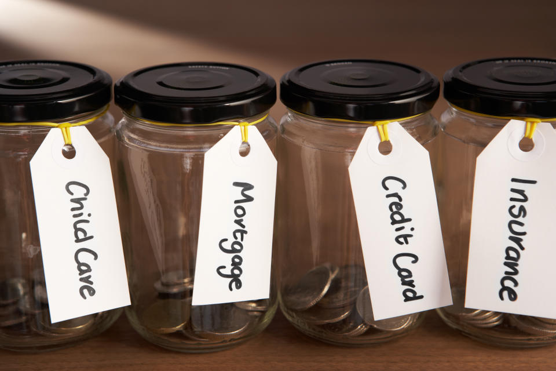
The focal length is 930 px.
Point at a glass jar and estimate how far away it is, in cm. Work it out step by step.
Location: (177, 195)
Edge pixels: (177, 350), (184, 65)
Size in pixels = √((184 - 177)² + (350 - 65)²) = 285 px
Real size ≈ 12.4 cm
Distance = focal length · real size / size in pixels = 930 · 12.4 / 285 = 40.5 cm
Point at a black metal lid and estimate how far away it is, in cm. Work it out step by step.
Location: (195, 92)
Edge pixels: (114, 93), (275, 91)
Size in pixels = √((275 - 114)² + (93 - 91)²) = 161 px
Real size ≈ 6.6 cm
Distance = focal length · real size / size in pixels = 930 · 6.6 / 161 = 38.1 cm
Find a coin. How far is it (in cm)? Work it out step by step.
Location: (219, 322)
Edge pixels: (191, 320), (250, 323)
Size in pixels = √((250 - 191)² + (323 - 320)²) = 59 px
Real size ≈ 2.6 cm
Distance = focal length · real size / size in pixels = 930 · 2.6 / 59 = 41.0 cm
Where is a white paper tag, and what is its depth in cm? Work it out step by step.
Location: (399, 225)
Edge pixels: (388, 124), (413, 312)
Size in pixels = √((413 - 388)² + (312 - 124)²) = 190 px
Real size ≈ 8.0 cm
Distance = focal length · real size / size in pixels = 930 · 8.0 / 190 = 39.2 cm
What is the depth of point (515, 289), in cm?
40.2
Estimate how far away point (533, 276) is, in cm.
40.0
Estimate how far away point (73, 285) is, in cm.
39.2
